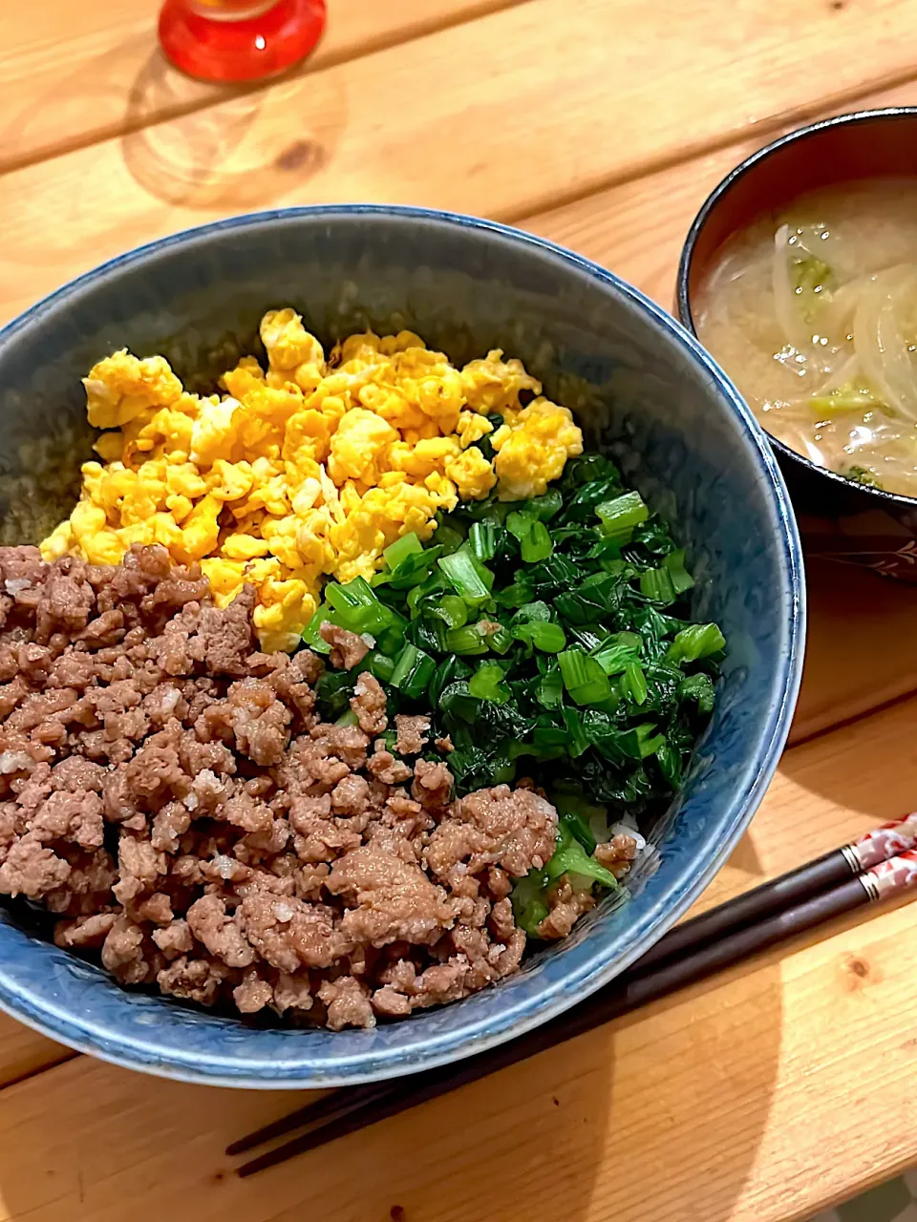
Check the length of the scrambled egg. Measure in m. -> 0.114 metres end to end.
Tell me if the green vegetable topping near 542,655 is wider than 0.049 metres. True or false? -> true
